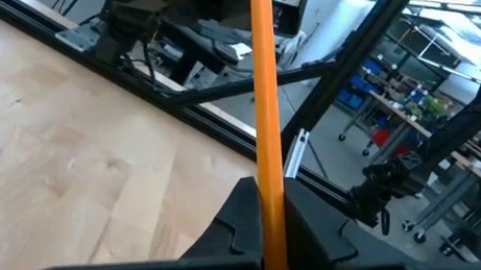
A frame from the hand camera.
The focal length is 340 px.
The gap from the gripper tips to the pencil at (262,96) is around 0.034 meters.
